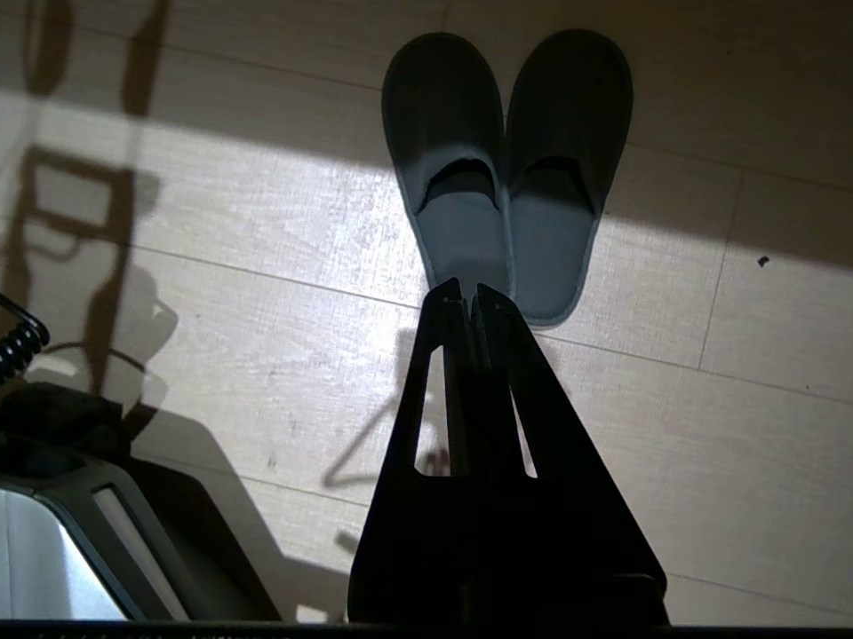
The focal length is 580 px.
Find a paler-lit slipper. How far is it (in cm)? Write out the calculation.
Pixel: (573, 94)
Opposite edges: (506, 165), (609, 189)
Size in pixels = √((609 - 506)² + (189 - 165)²) = 106 px
Physical size ≈ 9.8 cm
Distance from the camera = focal length · physical size / size in pixels = 580 · 9.8 / 106 = 53.6 cm
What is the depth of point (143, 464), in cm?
55.5
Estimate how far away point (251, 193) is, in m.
0.550
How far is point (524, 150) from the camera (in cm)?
49.3
